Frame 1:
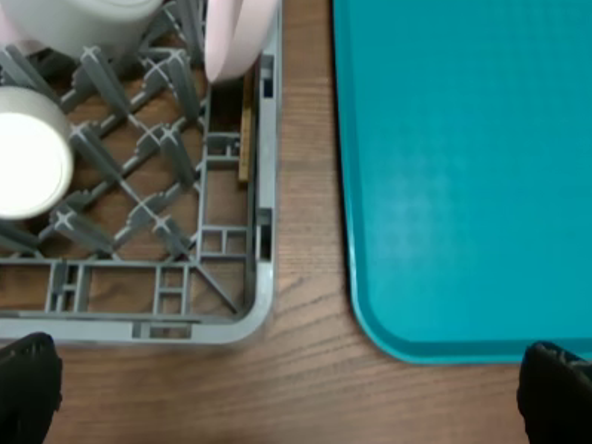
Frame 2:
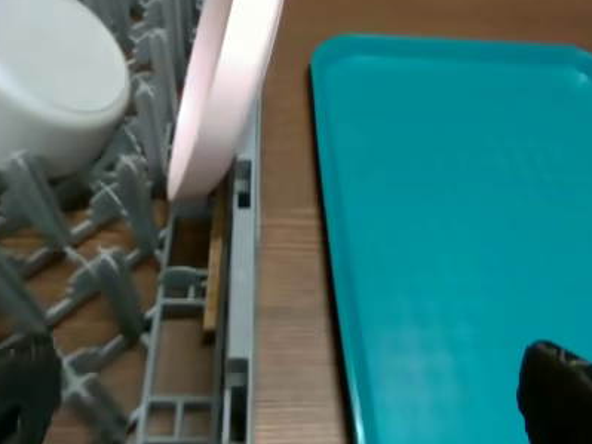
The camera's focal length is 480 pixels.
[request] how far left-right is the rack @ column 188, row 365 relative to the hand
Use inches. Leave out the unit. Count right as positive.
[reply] -2.2
